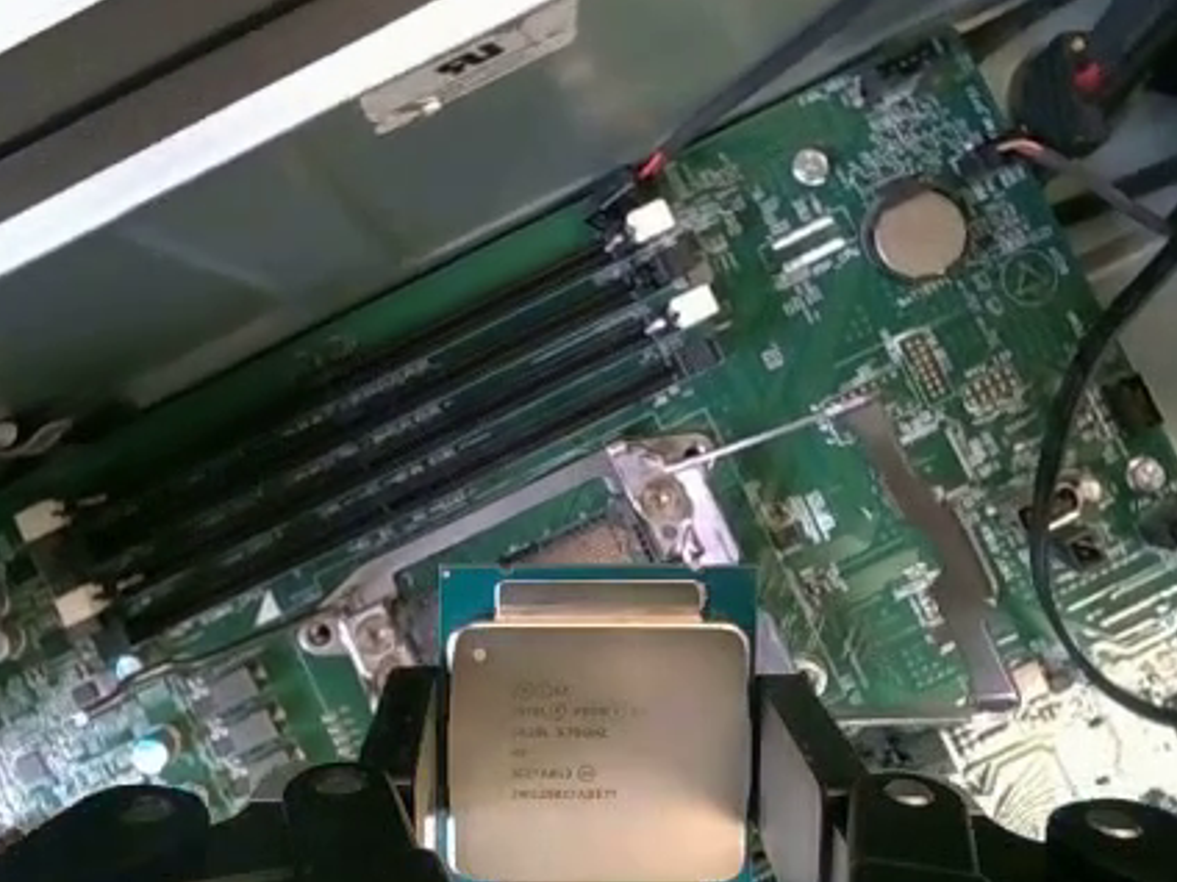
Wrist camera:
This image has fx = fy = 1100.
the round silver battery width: 2 cm.
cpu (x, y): (592, 733)
